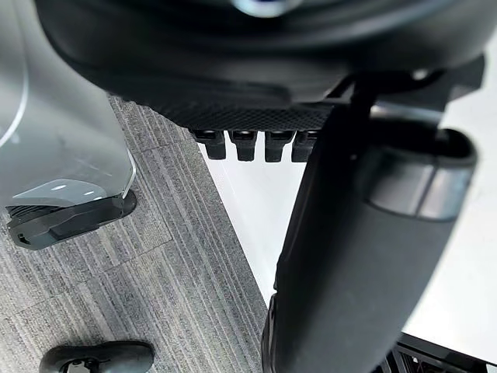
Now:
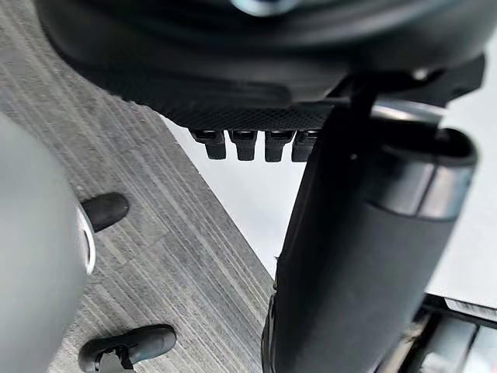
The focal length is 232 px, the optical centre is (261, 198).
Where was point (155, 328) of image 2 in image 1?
[133, 344]
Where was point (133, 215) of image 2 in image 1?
[138, 215]
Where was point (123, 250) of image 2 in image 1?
[119, 251]
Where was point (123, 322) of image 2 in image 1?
[100, 331]
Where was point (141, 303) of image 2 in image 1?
[124, 313]
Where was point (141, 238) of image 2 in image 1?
[140, 242]
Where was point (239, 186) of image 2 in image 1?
[256, 204]
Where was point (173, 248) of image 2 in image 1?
[171, 258]
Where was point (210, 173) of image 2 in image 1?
[226, 187]
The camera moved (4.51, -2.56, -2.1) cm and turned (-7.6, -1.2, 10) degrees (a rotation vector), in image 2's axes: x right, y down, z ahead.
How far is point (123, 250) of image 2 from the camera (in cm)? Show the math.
Match in image 1: (119, 251)
Lens distortion: small
With the camera's turn undone = (119, 251) rotated by (7.6, 1.2, -10) degrees = (138, 241)
Shift in x = 138 - 123 = 15 px
Pixels from centre = 138 - 261 = -123 px
Depth = (focal length * move right - pixels from centre * move ahead) / shift = (232 * 4.51 - (-123) * (-2.1)) / 15 = (1046.32 - 258.3) / 15 = 788.02 / 15 = 52.5 cm
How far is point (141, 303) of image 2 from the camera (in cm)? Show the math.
Match in image 1: (124, 313)
Lens distortion: small
With the camera's turn undone = (124, 313) rotated by (7.6, 1.2, -10) degrees = (156, 296)
Shift in x = 156 - 141 = 15 px
Pixels from centre = 156 - 261 = -105 px
Depth = (focal length * move right - pixels from centre * move ahead) / shift = (232 * 4.51 - (-105) * (-2.1)) / 15 = (1046.32 - 220.5) / 15 = 825.82 / 15 = 55.1 cm
